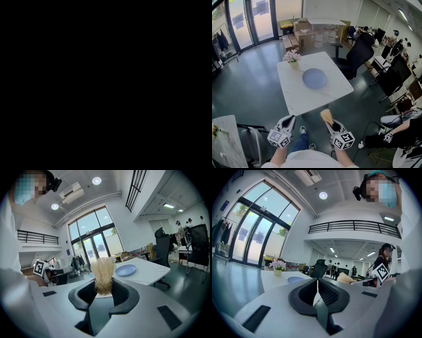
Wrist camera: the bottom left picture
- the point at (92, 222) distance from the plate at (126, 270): 376 cm
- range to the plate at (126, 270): 57 cm
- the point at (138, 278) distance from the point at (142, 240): 313 cm
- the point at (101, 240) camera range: 318 cm
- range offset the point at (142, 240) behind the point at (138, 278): 218 cm
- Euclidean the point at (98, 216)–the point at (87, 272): 423 cm
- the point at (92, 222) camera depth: 320 cm
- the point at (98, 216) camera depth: 314 cm
